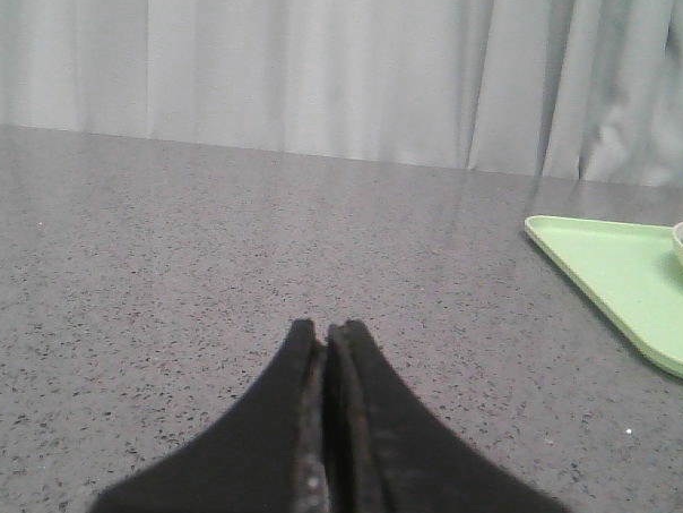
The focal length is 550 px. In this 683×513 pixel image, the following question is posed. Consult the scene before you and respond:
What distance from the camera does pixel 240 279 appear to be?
1.242ft

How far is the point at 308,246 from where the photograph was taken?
445 millimetres

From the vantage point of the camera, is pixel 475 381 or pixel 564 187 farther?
pixel 564 187

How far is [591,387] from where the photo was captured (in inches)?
11.91

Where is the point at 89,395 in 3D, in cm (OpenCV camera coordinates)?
(-11.3, 6.2, 25.3)

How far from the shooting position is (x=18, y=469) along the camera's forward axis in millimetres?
211

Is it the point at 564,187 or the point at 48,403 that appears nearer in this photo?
the point at 48,403

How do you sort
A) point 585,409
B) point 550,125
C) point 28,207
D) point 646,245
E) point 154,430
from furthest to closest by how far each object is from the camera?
point 550,125 → point 646,245 → point 28,207 → point 585,409 → point 154,430

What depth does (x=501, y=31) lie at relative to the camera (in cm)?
69.9

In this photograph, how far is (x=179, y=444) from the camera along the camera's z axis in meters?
0.231

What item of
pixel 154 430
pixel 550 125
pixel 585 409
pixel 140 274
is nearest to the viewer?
pixel 154 430

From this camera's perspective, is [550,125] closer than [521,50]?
No

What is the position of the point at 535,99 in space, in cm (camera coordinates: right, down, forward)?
(26.0, -21.1, 74.2)

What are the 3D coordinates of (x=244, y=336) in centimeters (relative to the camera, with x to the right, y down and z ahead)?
(-5.4, 4.5, 31.2)

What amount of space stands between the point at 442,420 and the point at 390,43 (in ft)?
1.854

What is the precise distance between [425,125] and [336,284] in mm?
434

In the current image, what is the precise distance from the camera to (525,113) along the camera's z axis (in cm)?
74.9

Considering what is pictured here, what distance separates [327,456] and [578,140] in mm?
773

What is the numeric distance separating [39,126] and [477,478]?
80.6 cm

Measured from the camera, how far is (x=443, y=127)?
0.754 metres

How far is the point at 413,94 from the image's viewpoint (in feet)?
2.409

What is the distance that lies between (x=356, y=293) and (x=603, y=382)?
154 millimetres

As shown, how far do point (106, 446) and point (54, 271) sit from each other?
0.175 m
